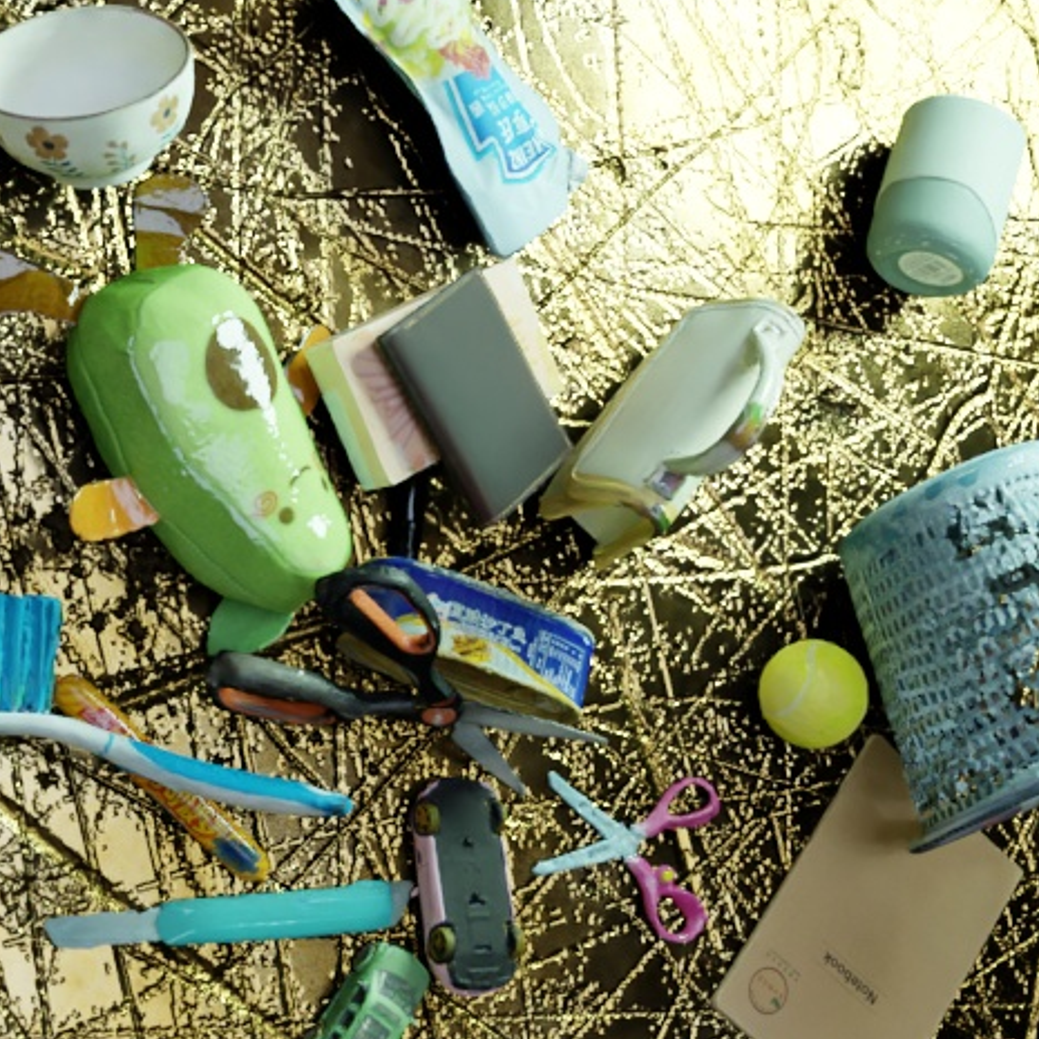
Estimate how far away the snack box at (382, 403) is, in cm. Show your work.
Edges: (344, 450), (553, 357)
Actual size across the view ≈ 12.8 cm
Size in the image = √((553 − 344)² + (450 − 357)²) = 229 px
Focal length ≈ 2050 px
Distance = focal length × actual size ÷ size in the image = 2050 × 12.8 ÷ 229 = 114.6 cm
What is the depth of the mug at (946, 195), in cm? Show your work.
Edges: (971, 97), (915, 295)
Actual size across the view ≈ 13.3 cm
Size in the image = √((971 − 915)² + (295 − 97)²) = 206 px
Distance = focal length × actual size ÷ size in the image = 2050 × 13.3 ÷ 206 = 132.4 cm
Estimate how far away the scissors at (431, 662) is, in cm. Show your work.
Edges: (209, 670), (603, 740)
Actual size across the view ≈ 21.3 cm
Size in the image = √((603 − 209)² + (740 − 670)²) = 400 px
Distance = focal length × actual size ÷ size in the image = 2050 × 21.3 ÷ 400 = 109.2 cm
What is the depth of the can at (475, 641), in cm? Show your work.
Edges: (372, 593), (593, 659)
Actual size across the view ≈ 12.8 cm
Size in the image = √((593 − 372)² + (659 − 593)²) = 231 px
Distance = focal length × actual size ÷ size in the image = 2050 × 12.8 ÷ 231 = 113.6 cm
